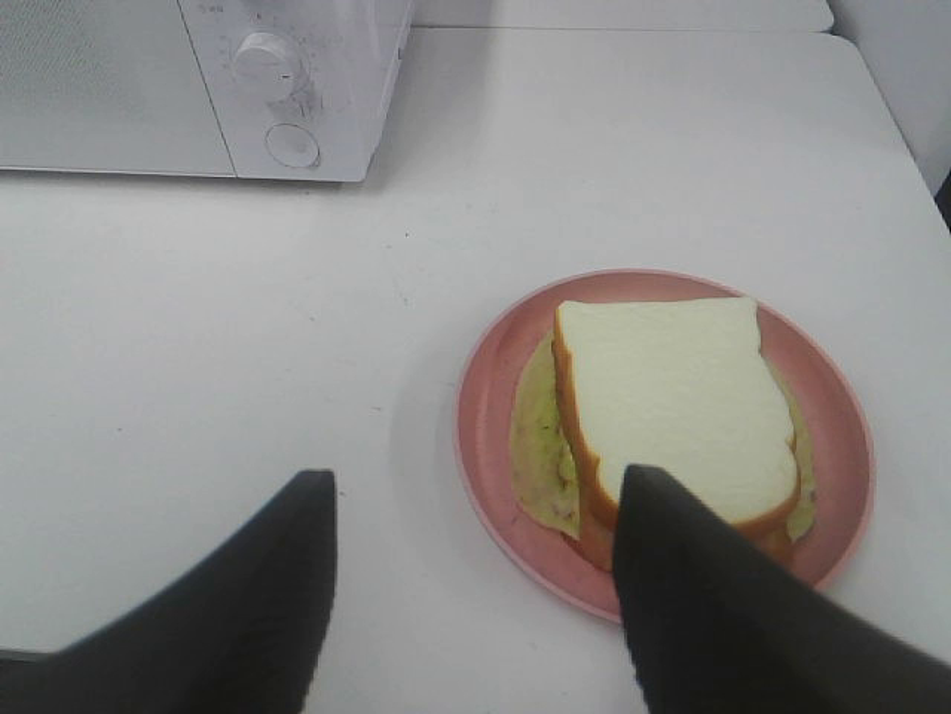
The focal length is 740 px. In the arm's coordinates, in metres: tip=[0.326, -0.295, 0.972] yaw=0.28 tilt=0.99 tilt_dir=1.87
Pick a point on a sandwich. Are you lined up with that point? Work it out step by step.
Sandwich: pixel (676, 409)
Where the gripper would land if lowered straight down: below the image
Error right in the image ≈ 0.097 m
Error up in the image ≈ 0.129 m
Image right, in the arm's axes = (cos(yaw), sin(yaw)) = (cos(0.28), sin(0.28)) = (0.961, 0.276)
Image up, in the arm's axes = (-sin(yaw), cos(yaw)) = (-0.276, 0.961)
Move = error right * image right + error up * image up = 0.097 * (0.961, 0.276) + 0.129 * (-0.276, 0.961) = (0.058, 0.151) m
New position = tip + move = (0.326, -0.295) + (0.058, 0.151) = (0.384, -0.144) m
Length of the move = sqrt(0.058^2 + 0.151^2) = 0.162 m
Lined up (within 0.02 m)? 0.162 >= 0.02, so no
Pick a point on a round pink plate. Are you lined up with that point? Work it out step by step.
Round pink plate: pixel (491, 388)
Where the gripper would land if lowered straight down: below the image
Error right in the image ≈ 0.009 m
Error up in the image ≈ 0.169 m
Image right, in the arm's axes = (cos(yaw), sin(yaw)) = (cos(0.28), sin(0.28)) = (0.961, 0.276)
Image up, in the arm's axes = (-sin(yaw), cos(yaw)) = (-0.276, 0.961)
Move = error right * image right + error up * image up = 0.009 * (0.961, 0.276) + 0.169 * (-0.276, 0.961) = (-0.038, 0.165) m
New position = tip + move = (0.326, -0.295) + (-0.038, 0.165) = (0.288, -0.130) m
Length of the move = sqrt((-0.038)^2 + 0.165^2) = 0.169 m
Lined up (within 0.02 m)? 0.169 >= 0.02, so no
